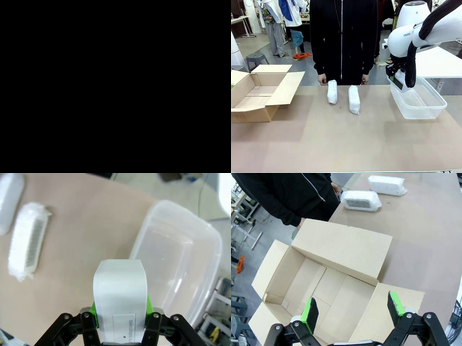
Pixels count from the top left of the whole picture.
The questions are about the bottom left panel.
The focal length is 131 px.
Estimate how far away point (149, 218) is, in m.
0.22
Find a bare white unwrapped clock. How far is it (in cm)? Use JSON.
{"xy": [121, 292], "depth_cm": 10.1}
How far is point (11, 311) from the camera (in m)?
0.32
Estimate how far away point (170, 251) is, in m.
0.34
